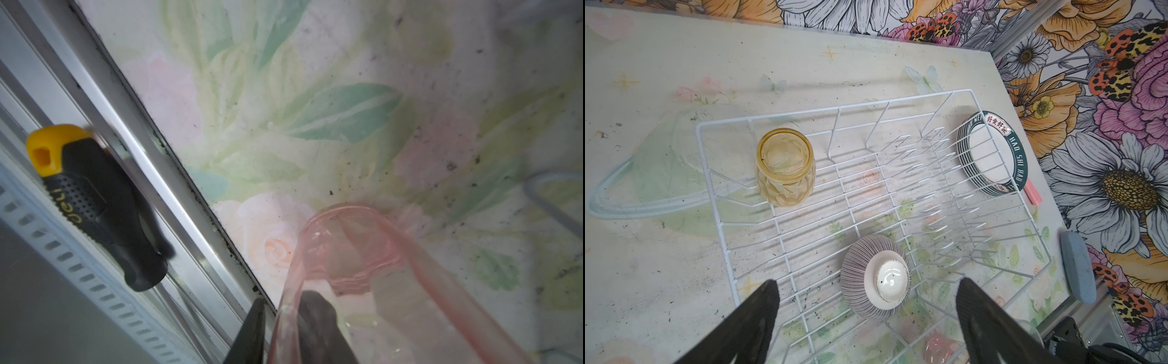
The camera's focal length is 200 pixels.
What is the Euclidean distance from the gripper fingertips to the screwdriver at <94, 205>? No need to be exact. Close to 0.11 metres.
